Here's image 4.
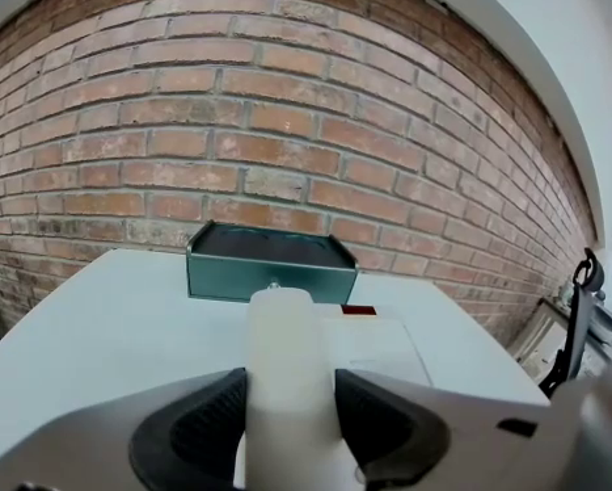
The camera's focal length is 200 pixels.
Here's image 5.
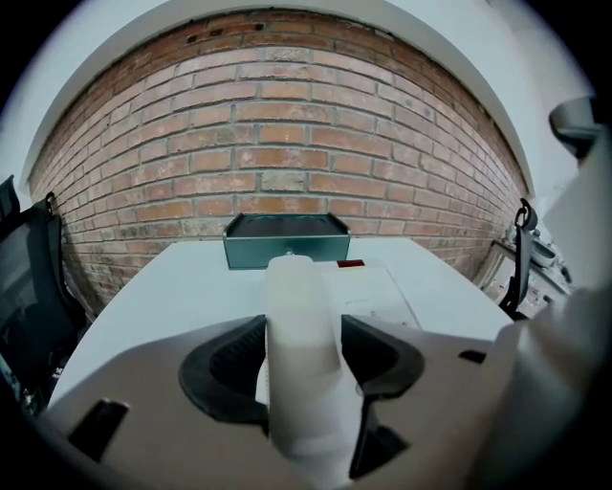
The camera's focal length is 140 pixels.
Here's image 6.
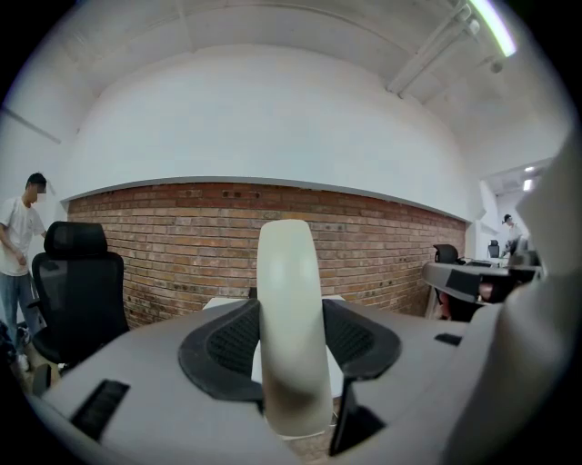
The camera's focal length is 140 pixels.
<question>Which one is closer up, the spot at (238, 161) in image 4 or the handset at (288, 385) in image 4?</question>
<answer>The handset at (288, 385) in image 4 is nearer the lens.</answer>
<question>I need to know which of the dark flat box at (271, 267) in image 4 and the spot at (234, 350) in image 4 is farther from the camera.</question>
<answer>The dark flat box at (271, 267) in image 4.</answer>
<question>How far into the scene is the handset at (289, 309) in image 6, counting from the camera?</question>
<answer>That's 3.4 inches.</answer>
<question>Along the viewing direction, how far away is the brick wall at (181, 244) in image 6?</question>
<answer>I'd estimate 28.1 inches.</answer>
